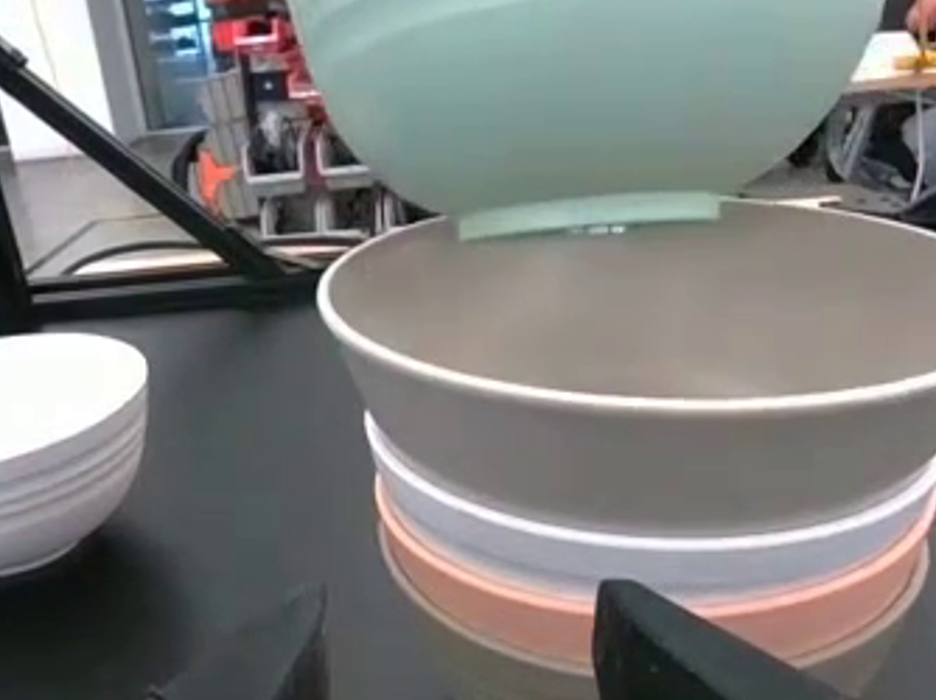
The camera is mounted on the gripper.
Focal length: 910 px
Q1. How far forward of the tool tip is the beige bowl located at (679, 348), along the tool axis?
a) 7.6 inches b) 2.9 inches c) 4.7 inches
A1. a)

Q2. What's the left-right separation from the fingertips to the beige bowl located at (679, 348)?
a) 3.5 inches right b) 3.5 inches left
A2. a)

